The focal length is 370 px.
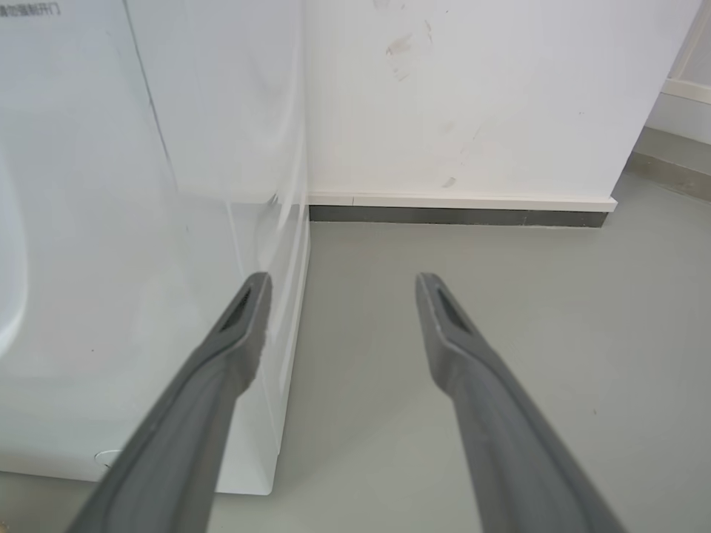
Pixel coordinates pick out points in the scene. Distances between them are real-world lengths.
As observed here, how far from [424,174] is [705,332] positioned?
1.914ft

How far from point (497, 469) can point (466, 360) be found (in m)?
0.022

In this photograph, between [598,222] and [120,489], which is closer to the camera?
[120,489]

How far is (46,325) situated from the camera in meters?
0.207

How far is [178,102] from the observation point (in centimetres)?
15.1

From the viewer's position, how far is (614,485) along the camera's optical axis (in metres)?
0.448

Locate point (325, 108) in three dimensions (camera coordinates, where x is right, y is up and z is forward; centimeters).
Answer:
(-6.0, 31.3, 71.8)

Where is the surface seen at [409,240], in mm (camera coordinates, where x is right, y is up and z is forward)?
(119, 60, 830)

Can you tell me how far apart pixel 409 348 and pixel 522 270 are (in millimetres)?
323

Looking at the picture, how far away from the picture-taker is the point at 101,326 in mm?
208

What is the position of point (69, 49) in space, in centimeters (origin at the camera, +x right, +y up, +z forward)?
(-9.7, 7.4, 11.5)

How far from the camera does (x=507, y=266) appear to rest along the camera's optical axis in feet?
2.516

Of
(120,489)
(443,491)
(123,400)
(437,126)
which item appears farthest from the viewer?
(437,126)

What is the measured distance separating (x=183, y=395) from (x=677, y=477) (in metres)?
0.630

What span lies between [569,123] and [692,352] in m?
0.459

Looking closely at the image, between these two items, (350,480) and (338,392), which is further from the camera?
(338,392)

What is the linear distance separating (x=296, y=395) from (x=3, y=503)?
0.369m

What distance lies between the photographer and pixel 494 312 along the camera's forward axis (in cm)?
67.1

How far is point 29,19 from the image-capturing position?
0.356ft

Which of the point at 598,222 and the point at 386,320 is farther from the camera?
the point at 598,222

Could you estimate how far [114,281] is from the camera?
7.26 inches

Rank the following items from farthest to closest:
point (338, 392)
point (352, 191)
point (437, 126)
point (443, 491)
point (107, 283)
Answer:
point (352, 191) > point (437, 126) > point (338, 392) > point (443, 491) > point (107, 283)

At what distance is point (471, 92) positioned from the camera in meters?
0.693
